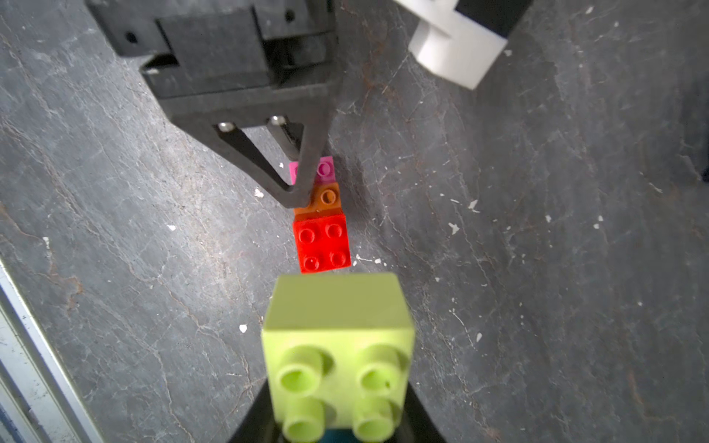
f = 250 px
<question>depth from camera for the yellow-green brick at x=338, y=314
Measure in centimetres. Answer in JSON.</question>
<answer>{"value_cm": 6}</answer>
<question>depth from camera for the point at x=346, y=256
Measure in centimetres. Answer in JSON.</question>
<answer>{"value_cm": 15}</answer>
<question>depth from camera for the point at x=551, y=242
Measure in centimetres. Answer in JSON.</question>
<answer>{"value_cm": 23}</answer>
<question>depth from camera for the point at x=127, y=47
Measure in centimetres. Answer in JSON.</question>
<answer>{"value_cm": 7}</answer>
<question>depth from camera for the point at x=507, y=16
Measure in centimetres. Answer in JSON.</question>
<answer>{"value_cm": 9}</answer>
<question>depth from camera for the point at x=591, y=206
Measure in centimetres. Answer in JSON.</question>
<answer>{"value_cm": 23}</answer>
